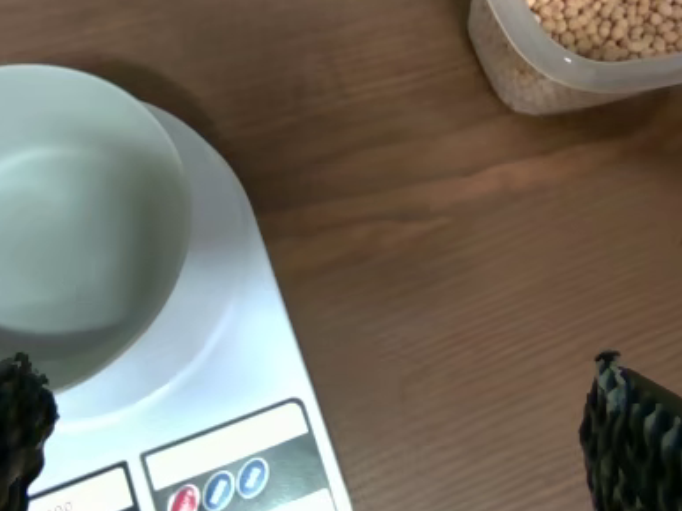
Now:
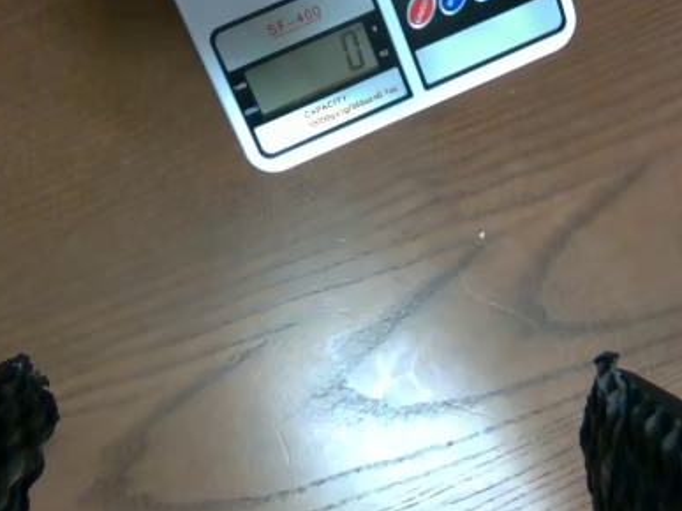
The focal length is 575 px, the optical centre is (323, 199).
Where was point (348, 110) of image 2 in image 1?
out of view
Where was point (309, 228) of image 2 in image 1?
out of view
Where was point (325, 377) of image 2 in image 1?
out of view
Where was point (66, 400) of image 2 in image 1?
out of view
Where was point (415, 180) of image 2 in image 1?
out of view
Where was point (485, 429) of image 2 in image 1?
out of view
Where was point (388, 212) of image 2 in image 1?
out of view
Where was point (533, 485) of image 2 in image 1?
out of view
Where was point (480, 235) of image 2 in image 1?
out of view
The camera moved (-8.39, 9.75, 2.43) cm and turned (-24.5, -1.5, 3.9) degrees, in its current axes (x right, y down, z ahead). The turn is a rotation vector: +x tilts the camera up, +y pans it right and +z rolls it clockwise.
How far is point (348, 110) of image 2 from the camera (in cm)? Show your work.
Match in image 1: out of view, so can't triangulate
Depth ≈ 23.6 cm
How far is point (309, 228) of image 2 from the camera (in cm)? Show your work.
Match in image 1: out of view, so can't triangulate
Depth ≈ 25.4 cm
